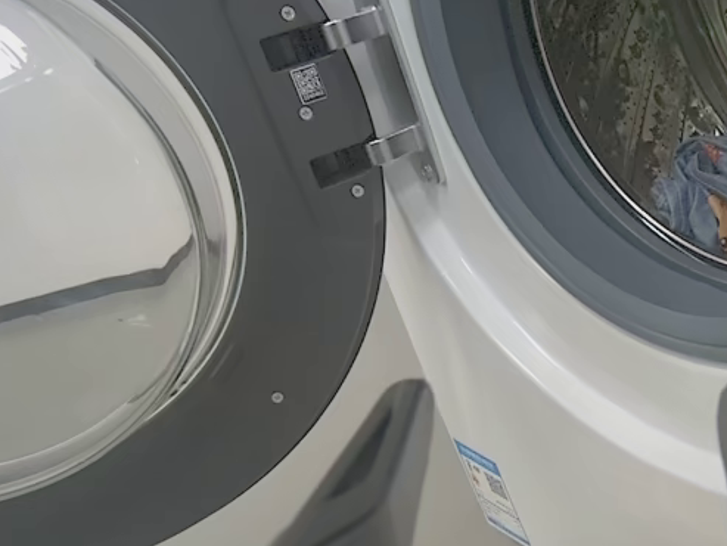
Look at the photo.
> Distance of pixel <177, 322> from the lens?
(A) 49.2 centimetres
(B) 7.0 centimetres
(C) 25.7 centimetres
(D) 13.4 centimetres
(A) 49.2 centimetres
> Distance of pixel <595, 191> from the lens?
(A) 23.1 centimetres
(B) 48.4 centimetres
(B) 48.4 centimetres
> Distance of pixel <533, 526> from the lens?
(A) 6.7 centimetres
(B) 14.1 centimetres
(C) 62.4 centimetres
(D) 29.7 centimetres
(C) 62.4 centimetres
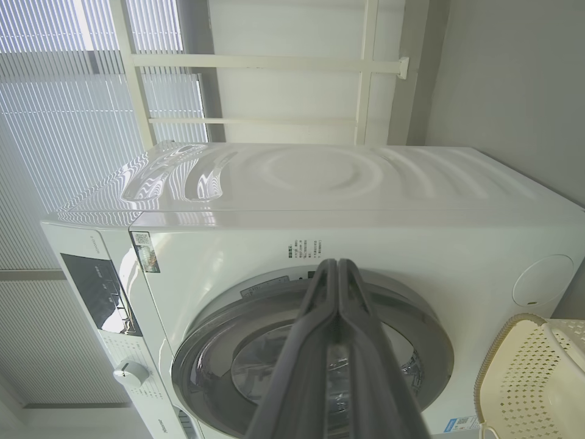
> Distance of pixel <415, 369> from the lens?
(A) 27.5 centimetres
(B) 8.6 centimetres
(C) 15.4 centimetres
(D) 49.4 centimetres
(D) 49.4 centimetres
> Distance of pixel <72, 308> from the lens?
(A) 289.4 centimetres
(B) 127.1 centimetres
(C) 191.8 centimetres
(C) 191.8 centimetres
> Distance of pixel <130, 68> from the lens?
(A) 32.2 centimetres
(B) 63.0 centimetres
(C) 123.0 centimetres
(C) 123.0 centimetres
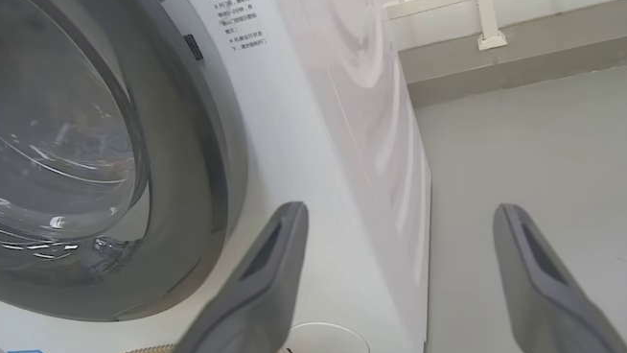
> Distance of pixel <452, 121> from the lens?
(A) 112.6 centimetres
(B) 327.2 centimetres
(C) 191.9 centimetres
(A) 112.6 centimetres
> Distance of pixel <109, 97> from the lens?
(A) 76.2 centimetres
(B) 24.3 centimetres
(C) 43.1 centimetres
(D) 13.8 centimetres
(C) 43.1 centimetres
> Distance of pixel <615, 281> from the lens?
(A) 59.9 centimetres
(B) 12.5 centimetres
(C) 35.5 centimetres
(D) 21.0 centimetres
(A) 59.9 centimetres
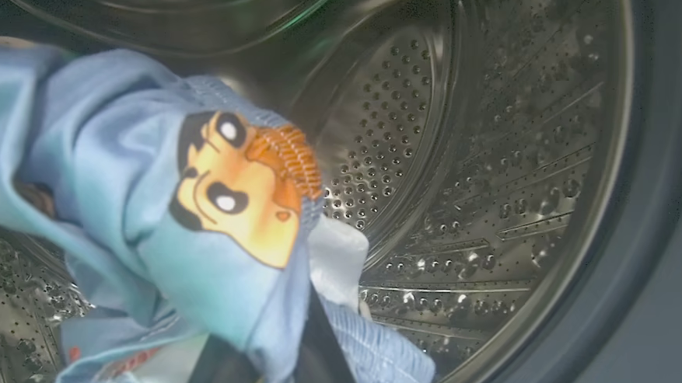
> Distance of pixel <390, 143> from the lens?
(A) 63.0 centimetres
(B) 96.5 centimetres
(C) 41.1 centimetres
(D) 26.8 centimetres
(C) 41.1 centimetres
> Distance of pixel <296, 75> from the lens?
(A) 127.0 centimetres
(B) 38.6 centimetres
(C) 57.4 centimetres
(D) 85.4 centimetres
(B) 38.6 centimetres
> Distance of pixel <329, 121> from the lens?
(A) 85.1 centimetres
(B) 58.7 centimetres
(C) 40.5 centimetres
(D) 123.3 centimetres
(C) 40.5 centimetres
